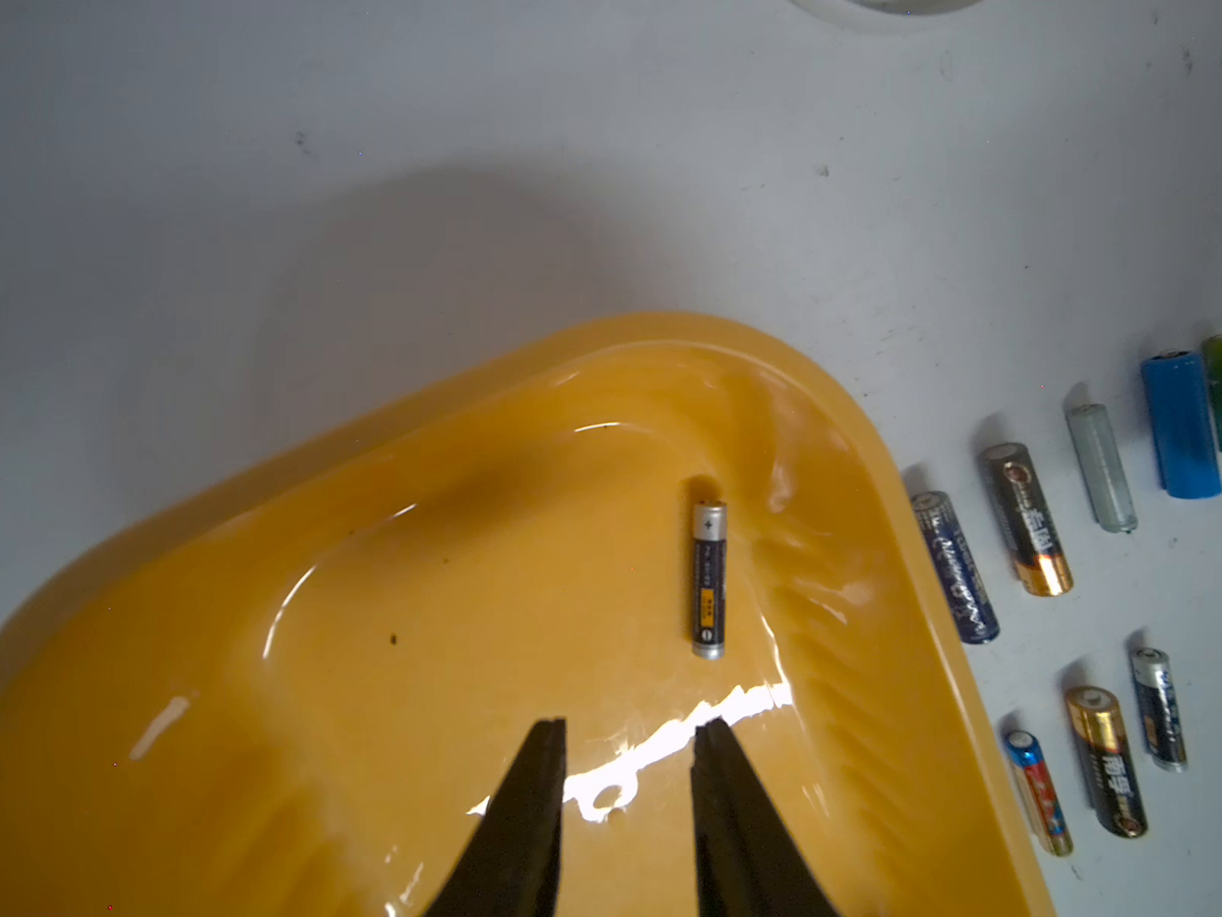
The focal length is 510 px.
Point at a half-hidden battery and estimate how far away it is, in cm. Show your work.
Pixel: (939, 523)
Edge pixels: (925, 492), (984, 642)
Apparent size = √((984 − 925)² + (642 − 492)²) = 161 px
Physical size ≈ 5.1 cm
Distance from the camera = focal length × physical size / apparent size = 510 × 5.1 / 161 = 16.2 cm
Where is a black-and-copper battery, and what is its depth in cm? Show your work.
Pixel: (1096, 717)
Edge pixels: (1088, 686), (1125, 836)
Apparent size = √((1125 − 1088)² + (836 − 686)²) = 154 px
Physical size ≈ 5.3 cm
Distance from the camera = focal length × physical size / apparent size = 510 × 5.3 / 154 = 17.6 cm
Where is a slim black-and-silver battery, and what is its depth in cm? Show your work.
Pixel: (709, 513)
Edge pixels: (708, 659), (710, 501)
Apparent size = √((710 − 708)² + (659 − 501)²) = 158 px
Physical size ≈ 4.4 cm
Distance from the camera = focal length × physical size / apparent size = 510 × 4.4 / 158 = 14.2 cm
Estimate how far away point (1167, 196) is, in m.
0.184
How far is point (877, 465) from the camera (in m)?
0.097
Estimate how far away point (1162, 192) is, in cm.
18.4
